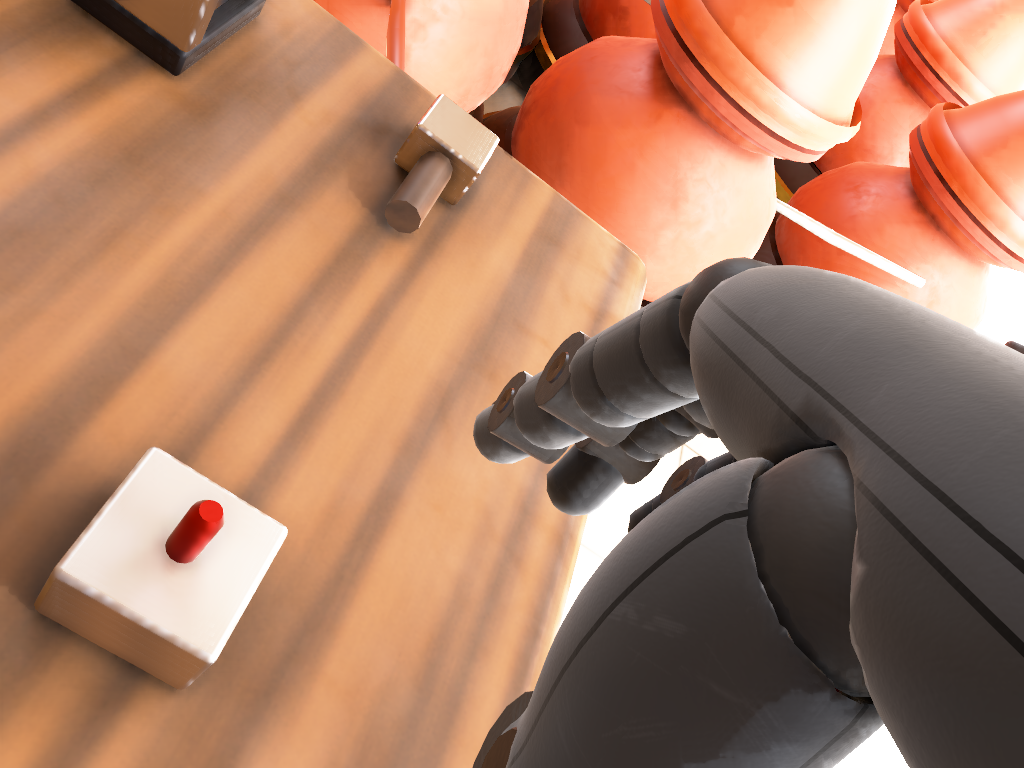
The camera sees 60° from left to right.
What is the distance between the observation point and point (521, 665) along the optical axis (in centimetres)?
40.7

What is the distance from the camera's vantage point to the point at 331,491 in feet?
1.31

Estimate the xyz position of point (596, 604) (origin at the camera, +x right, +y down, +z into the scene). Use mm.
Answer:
(9, 24, 95)

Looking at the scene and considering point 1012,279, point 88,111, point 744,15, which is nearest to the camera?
point 88,111

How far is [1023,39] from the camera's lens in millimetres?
2356

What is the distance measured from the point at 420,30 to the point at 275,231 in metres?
1.05

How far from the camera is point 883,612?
2.81 inches

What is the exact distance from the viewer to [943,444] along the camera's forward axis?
0.244 ft

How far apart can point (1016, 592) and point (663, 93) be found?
1576 mm

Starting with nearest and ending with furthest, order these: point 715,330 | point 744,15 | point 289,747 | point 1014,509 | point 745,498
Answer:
point 1014,509, point 745,498, point 715,330, point 289,747, point 744,15

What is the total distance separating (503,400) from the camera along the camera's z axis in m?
0.20

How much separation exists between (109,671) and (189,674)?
0.03 metres

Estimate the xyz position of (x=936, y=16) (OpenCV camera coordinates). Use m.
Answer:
(1.165, -1.009, 2.435)

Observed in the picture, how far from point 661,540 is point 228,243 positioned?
393mm

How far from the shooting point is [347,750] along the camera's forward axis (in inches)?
13.40

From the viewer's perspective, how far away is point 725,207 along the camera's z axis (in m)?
1.56

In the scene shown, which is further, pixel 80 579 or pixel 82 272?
pixel 82 272

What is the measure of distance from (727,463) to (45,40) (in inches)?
16.48

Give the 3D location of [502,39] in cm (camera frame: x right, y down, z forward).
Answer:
(-1.6, -58.6, 151.0)

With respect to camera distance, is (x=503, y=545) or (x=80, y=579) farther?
(x=503, y=545)

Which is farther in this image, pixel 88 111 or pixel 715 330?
pixel 88 111

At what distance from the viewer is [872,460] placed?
80 mm

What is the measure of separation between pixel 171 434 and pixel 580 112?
1.31 metres
